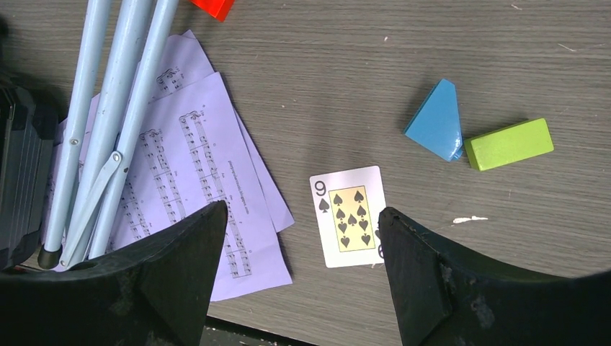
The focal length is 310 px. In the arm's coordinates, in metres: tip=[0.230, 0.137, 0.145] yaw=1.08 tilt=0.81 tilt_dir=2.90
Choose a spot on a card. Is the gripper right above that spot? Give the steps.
Card: pixel (346, 190)
Going straight down, the gripper lands at: (341, 177)
Error right in the picture ≈ 0.005 m
Error up in the picture ≈ -0.011 m
Picture right, in the arm's axes = (cos(yaw), sin(yaw)) = (cos(1.08), sin(1.08)) = (0.471, 0.882)
Picture up, in the arm's axes = (-sin(yaw), cos(yaw)) = (-0.882, 0.471)
Move = error right × picture right + error up × picture up = 0.005 × (0.471, 0.882) + (-0.011) × (-0.882, 0.471) = (0.012, -0.001) m
Target = tip + move = (0.230, 0.137) + (0.012, -0.001) = (0.242, 0.136) m
Length of the move = √(0.012² + (-0.001)²) = 0.012 m
Lined up (within 0.02 m)? 0.012 < 0.02, so yes
